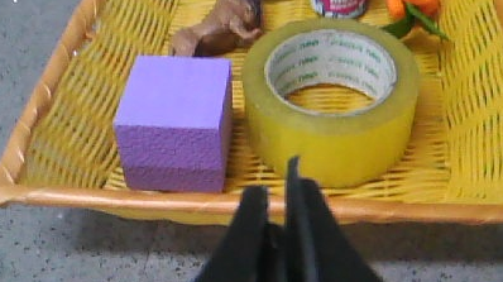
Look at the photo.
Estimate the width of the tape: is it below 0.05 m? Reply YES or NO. NO
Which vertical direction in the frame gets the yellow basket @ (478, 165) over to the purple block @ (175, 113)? up
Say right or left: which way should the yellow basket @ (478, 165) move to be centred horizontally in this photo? left
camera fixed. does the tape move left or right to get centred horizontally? left
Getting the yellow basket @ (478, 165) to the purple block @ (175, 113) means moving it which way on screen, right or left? left
